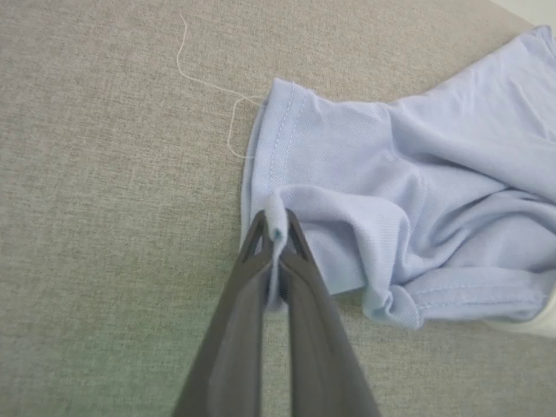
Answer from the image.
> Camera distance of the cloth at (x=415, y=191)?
Approximately 14.5 cm.
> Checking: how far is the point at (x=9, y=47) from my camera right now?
Approximately 12.0 cm.
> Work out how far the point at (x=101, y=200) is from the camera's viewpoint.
Depth: 11.6 cm.
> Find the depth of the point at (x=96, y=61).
Around 13.1 cm.
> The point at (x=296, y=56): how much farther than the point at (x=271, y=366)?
5.1 cm more distance.
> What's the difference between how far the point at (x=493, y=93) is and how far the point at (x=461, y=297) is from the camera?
Around 9.3 cm, I think.
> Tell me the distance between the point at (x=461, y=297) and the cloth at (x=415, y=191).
Best guess: 5.2 cm.
